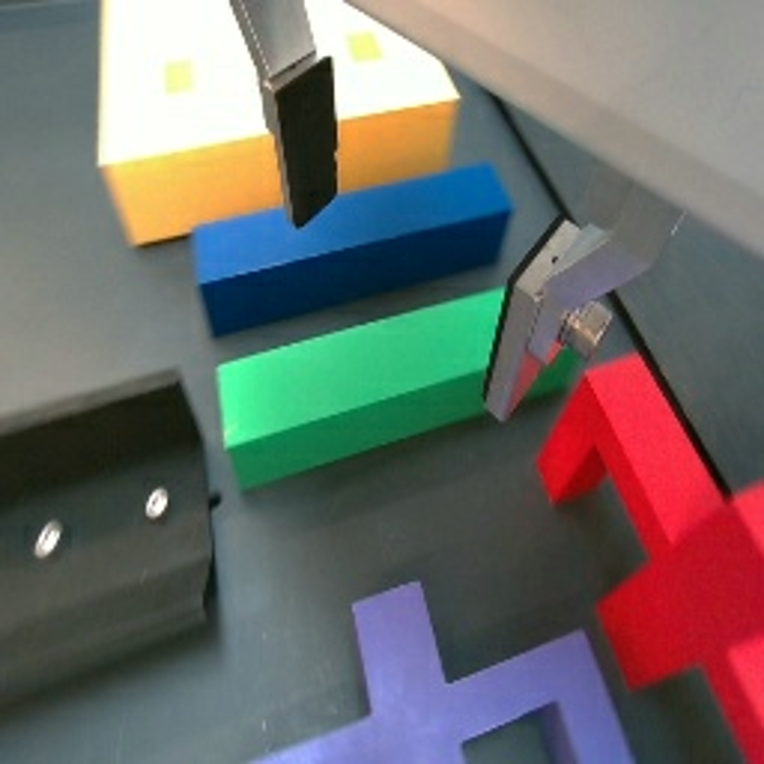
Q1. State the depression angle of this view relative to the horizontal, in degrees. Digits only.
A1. 56

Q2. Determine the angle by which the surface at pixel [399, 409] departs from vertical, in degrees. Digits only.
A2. 1

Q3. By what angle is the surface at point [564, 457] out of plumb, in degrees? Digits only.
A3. 0

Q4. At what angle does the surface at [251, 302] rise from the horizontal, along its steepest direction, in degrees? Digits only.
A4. 90

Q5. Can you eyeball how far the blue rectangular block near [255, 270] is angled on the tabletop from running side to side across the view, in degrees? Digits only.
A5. 18

